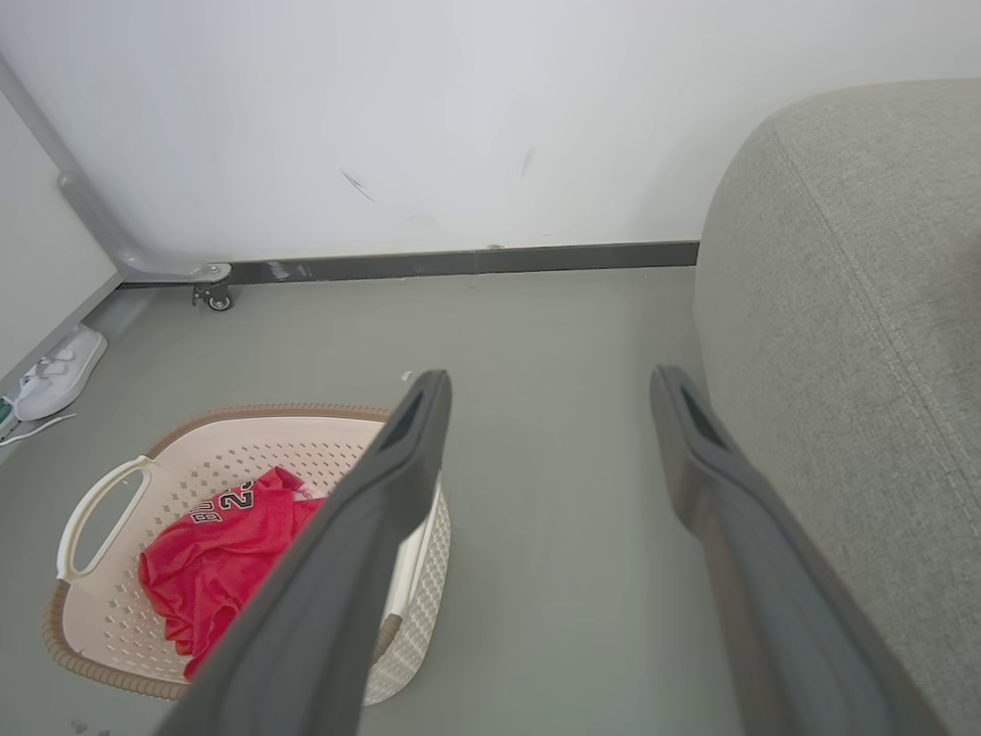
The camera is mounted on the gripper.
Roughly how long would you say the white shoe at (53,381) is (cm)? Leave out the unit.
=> 16.4
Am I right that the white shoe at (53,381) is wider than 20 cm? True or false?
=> False
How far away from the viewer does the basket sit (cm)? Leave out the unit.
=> 38.1
